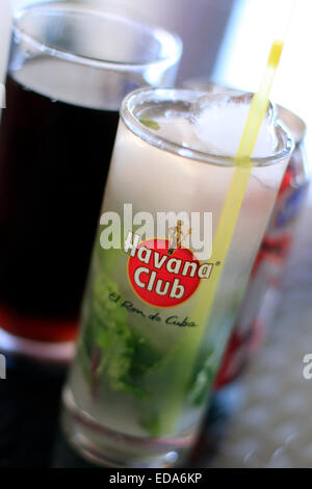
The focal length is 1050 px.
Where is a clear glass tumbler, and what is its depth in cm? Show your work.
Position in the image: (160, 282)
Edge pixels: (123, 463), (201, 95)
Span in the image = sqrt((201 - 123)^2 + (463 - 95)^2) = 376 px
Physical span ≈ 14.6 cm
Depth = focal length * physical span / span in the image = 1050 * 14.6 / 376 = 40.8 cm
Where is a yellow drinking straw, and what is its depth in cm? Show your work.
Position in the image: (221, 243)
Edge pixels: (164, 431), (292, 3)
Span in the image = sqrt((292 - 164)^2 + (431 - 3)^2) = 447 px
Physical span ≈ 16.7 cm
Depth = focal length * physical span / span in the image = 1050 * 16.7 / 447 = 39.2 cm
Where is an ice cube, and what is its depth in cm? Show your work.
Position in the image: (230, 124)
Edge pixels: (192, 110), (277, 142)
Span in the image = sqrt((277 - 192)^2 + (142 - 110)^2) = 91 px
Physical span ≈ 3.4 cm
Depth = focal length * physical span / span in the image = 1050 * 3.4 / 91 = 39.2 cm
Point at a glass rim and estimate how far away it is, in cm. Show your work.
Position in the image: (185, 150)
Edge pixels: (121, 108), (287, 156)
Span in the image = sqrt((287 - 121)^2 + (156 - 108)^2) = 173 px
Physical span ≈ 6.4 cm
Depth = focal length * physical span / span in the image = 1050 * 6.4 / 173 = 38.8 cm
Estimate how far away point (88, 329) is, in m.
0.43
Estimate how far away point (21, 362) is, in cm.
48.0
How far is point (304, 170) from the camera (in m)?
0.45
